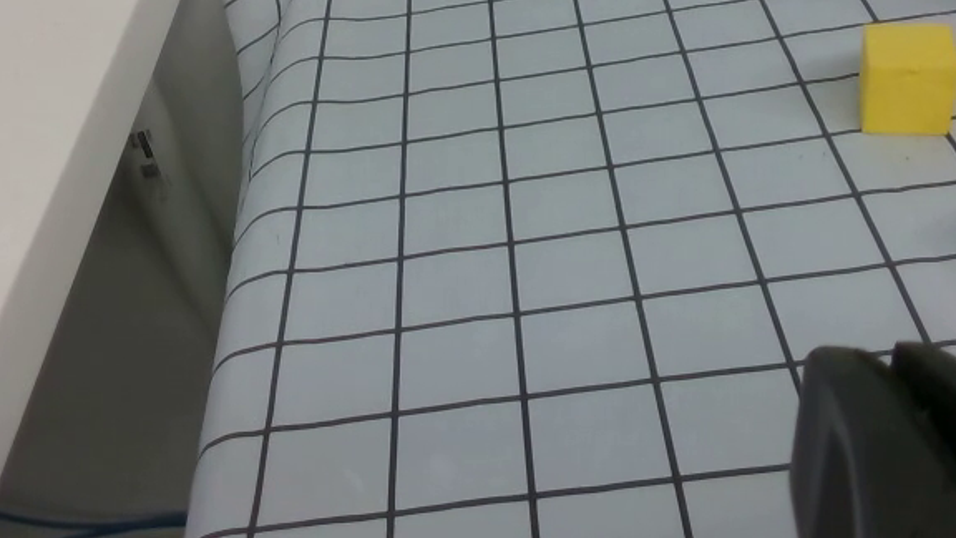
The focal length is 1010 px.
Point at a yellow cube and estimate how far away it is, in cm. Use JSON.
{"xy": [910, 62], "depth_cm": 44.8}
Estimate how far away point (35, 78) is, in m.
0.53
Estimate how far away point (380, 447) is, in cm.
37.9
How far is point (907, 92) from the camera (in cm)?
45.4
